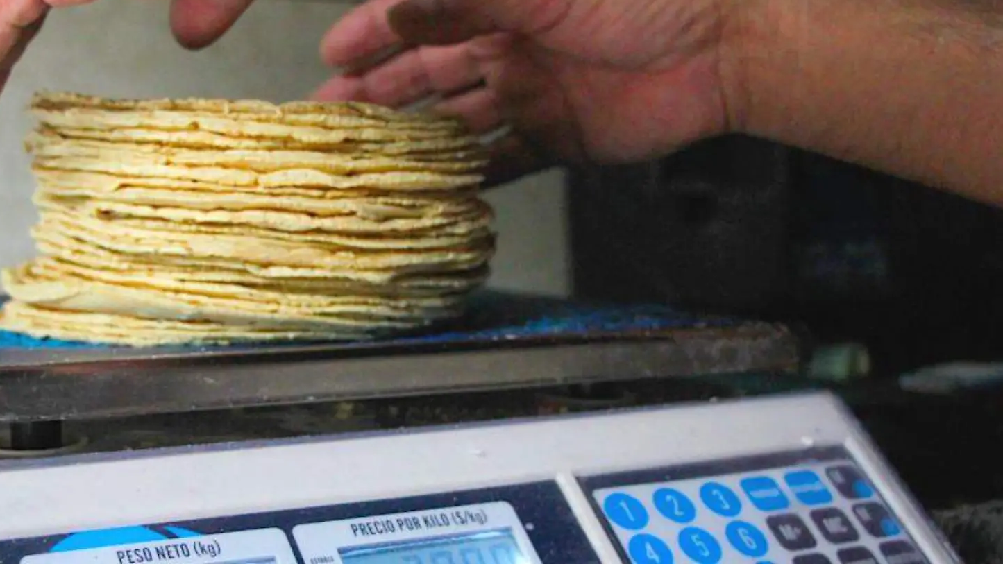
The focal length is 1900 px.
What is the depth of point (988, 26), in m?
0.63
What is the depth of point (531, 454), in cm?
54.3
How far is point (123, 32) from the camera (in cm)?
80.7
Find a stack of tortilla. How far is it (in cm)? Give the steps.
Position in the image: (245, 223)
Opposite edges: (35, 227), (490, 215)
Size in the image = √((490 − 35)² + (227 − 215)²) = 455 px
Physical size ≈ 14.0 cm
Depth = focal length × physical size / size in the image = 1900 × 14.0 / 455 = 58.5 cm
